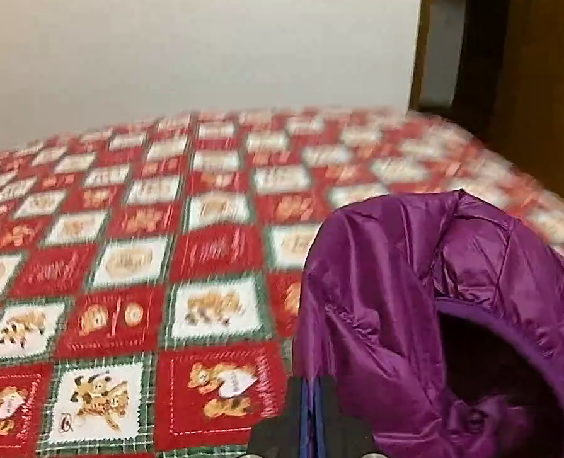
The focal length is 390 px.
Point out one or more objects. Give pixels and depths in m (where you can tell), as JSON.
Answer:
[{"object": "bed", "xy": [62, 331], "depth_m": 0.295}, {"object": "purple hooded puffer jacket", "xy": [434, 319]}]

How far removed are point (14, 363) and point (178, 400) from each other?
161 mm

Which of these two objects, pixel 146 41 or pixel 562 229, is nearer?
pixel 562 229

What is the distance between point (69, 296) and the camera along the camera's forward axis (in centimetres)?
33.7

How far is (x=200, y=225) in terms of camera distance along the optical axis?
0.449 meters

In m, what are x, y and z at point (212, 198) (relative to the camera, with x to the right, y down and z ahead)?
(-0.092, -0.041, 0.510)

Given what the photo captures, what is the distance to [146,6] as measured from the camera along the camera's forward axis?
1375mm

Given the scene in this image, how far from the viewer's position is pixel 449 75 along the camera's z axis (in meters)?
3.499

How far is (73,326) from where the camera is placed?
30.1 cm

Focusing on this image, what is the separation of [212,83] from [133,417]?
5.292ft

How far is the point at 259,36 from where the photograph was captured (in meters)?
1.576

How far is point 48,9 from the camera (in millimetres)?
1232

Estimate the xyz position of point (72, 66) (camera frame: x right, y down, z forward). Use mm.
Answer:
(-896, -729, 1394)

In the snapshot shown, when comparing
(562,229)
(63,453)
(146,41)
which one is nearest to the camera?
(63,453)

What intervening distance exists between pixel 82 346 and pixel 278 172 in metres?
0.394

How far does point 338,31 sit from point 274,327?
5.594 ft

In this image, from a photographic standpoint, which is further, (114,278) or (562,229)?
(562,229)

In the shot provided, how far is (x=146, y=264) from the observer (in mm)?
382
